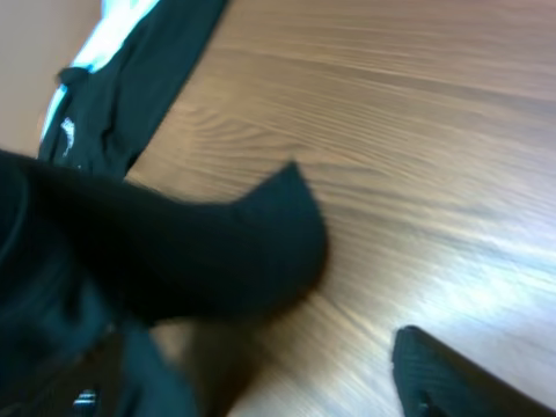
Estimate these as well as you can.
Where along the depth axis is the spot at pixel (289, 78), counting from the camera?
Approximately 43.2 centimeters.
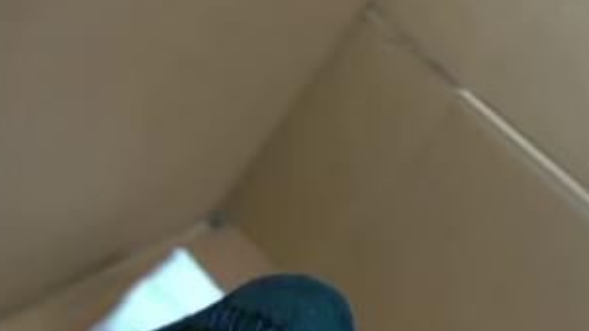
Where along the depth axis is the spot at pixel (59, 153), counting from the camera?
Approximately 56.8 centimeters.
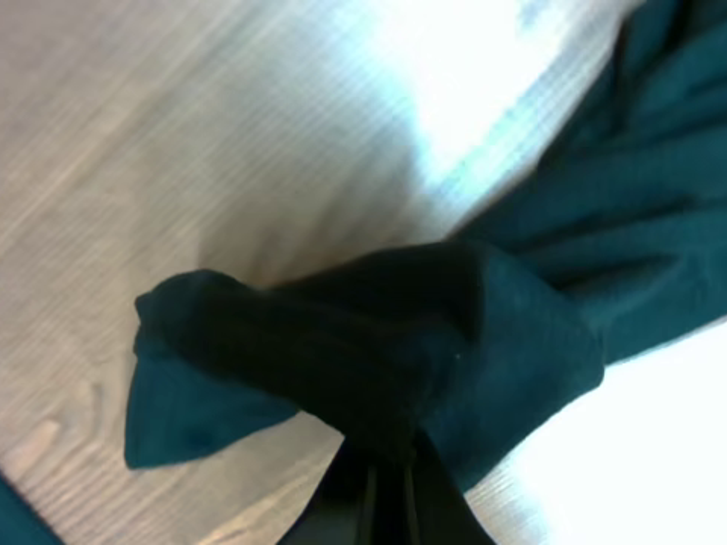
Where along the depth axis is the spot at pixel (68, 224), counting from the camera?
Approximately 28.6 centimeters.
